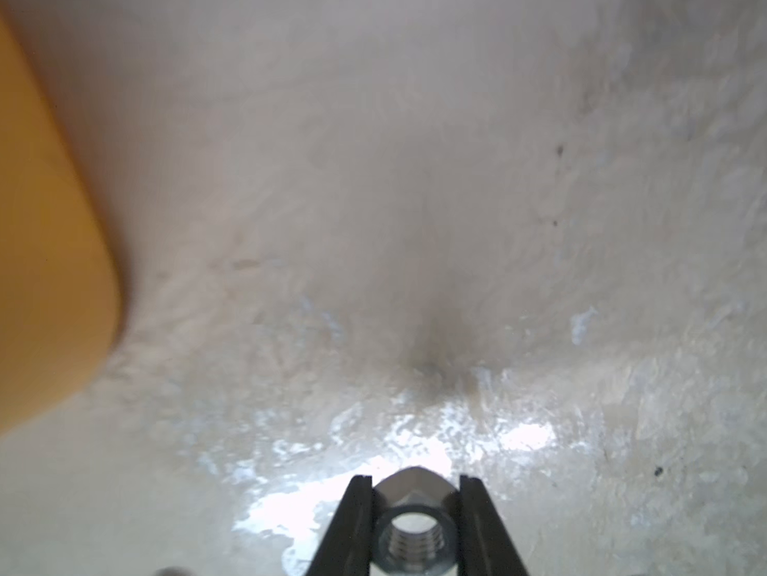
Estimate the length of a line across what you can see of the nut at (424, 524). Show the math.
Actual size ~ 1.8 cm
Edges: (375, 523), (456, 526)
Size in pixels = sqrt((456 - 375)**2 + (526 - 523)**2) = 81 px
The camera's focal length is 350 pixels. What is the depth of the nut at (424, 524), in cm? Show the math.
Depth = focal length * actual size / size in pixels = 350 * 1.8 / 81 = 7.8 cm
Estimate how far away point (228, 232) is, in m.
0.123
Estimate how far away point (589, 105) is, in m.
0.113
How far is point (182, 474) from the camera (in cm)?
13.8
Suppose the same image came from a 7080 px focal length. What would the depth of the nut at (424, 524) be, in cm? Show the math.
Depth = focal length * actual size / size in pixels = 7080 * 1.8 / 81 = 157.3 cm
